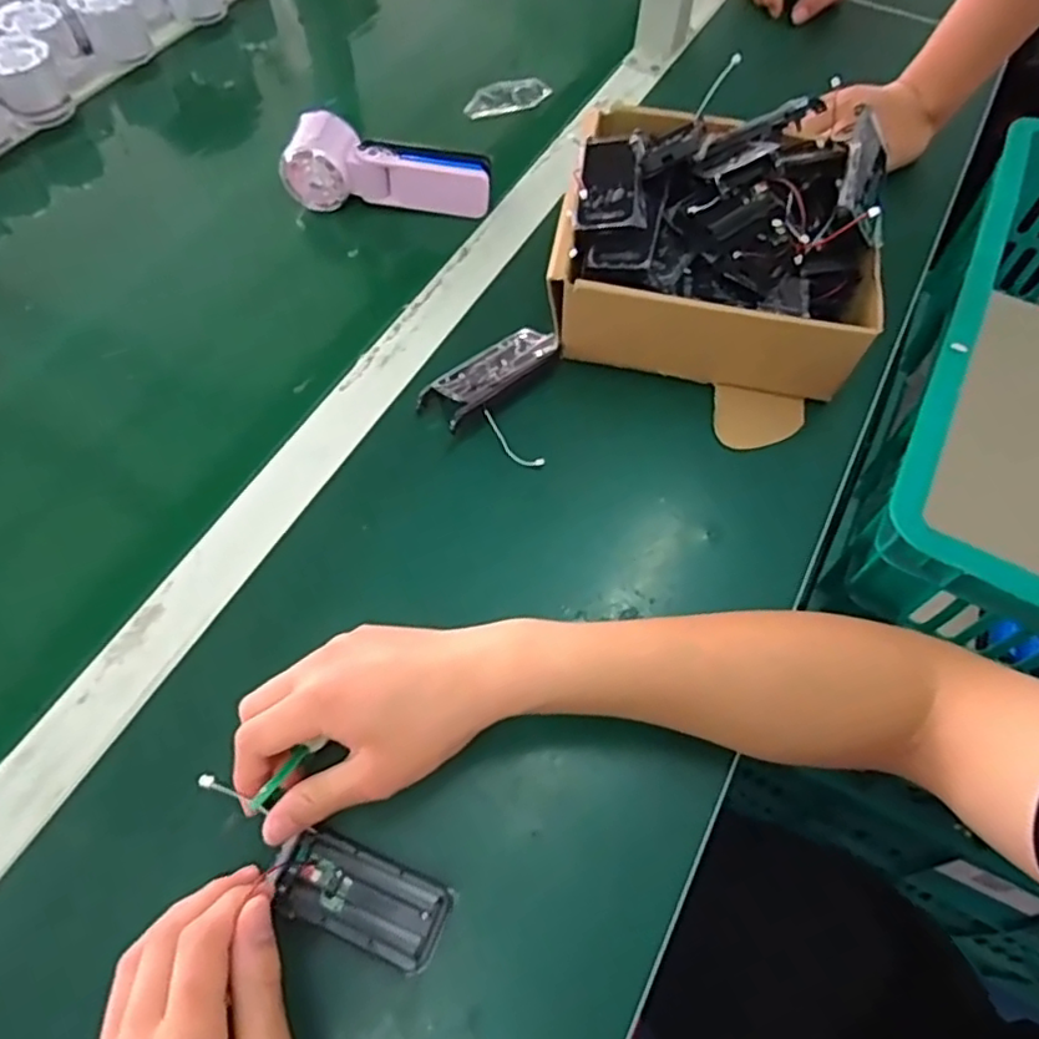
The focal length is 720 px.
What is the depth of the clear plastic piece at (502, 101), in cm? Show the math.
Opposite edges: (463, 107), (552, 90)
Physical span ≈ 8.8 cm
Span in pixels = √((552 − 463)² + (107 − 90)²) = 91 px
Distance = focal length × physical span ÷ span in pixels = 720 × 8.8 ÷ 91 = 69.6 cm
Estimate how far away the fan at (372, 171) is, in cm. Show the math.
Opposite edges: (279, 159), (490, 168)
Physical span ≈ 17.3 cm
Span in pixels = √((490 − 279)² + (168 − 159)²) = 211 px
Distance = focal length × physical span ÷ span in pixels = 720 × 17.3 ÷ 211 = 59.0 cm
